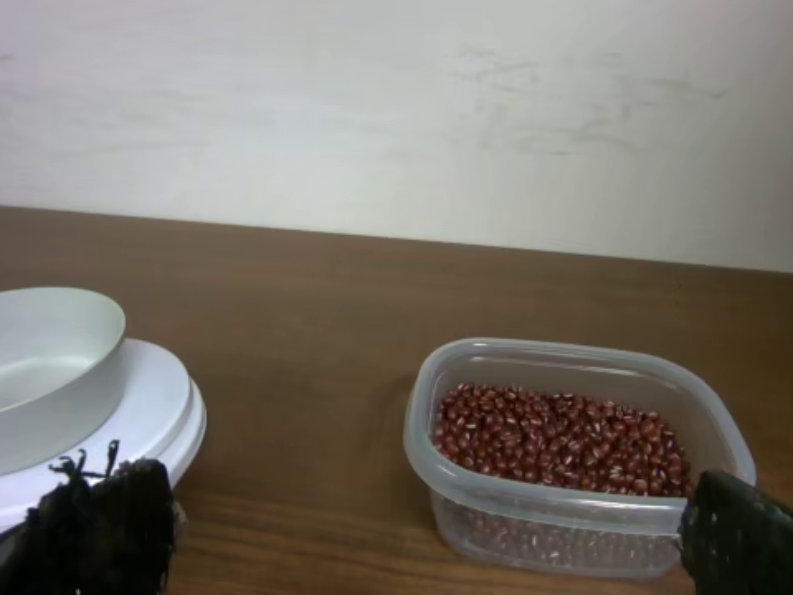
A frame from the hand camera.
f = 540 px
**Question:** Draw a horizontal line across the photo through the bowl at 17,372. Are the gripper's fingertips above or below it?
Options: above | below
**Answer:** below

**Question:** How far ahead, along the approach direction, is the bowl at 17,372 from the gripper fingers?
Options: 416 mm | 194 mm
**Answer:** 194 mm

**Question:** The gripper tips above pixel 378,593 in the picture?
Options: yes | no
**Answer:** yes

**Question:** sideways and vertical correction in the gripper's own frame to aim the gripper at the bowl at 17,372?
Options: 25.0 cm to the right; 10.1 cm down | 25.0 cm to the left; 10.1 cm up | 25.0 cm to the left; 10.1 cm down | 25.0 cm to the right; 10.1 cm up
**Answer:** 25.0 cm to the left; 10.1 cm down

